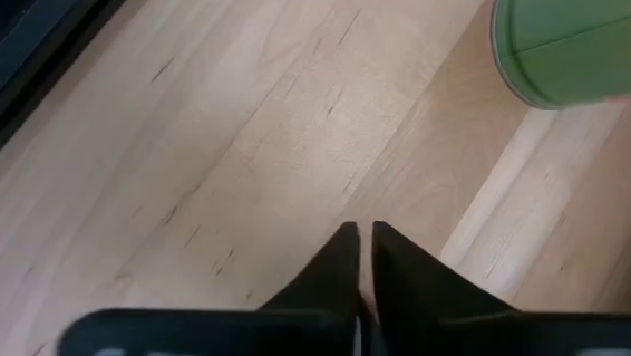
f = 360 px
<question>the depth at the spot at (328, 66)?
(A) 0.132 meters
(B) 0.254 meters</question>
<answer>(A) 0.132 meters</answer>
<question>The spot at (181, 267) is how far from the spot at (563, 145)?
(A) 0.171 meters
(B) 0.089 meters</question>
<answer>(A) 0.171 meters</answer>
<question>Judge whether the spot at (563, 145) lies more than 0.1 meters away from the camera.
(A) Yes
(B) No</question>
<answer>(A) Yes</answer>
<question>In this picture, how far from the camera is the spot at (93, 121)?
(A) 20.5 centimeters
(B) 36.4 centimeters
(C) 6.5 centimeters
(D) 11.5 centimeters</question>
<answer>(D) 11.5 centimeters</answer>
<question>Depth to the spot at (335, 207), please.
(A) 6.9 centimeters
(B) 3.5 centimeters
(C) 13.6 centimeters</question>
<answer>(C) 13.6 centimeters</answer>
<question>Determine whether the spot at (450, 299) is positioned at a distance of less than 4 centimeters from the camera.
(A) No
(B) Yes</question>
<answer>(A) No</answer>
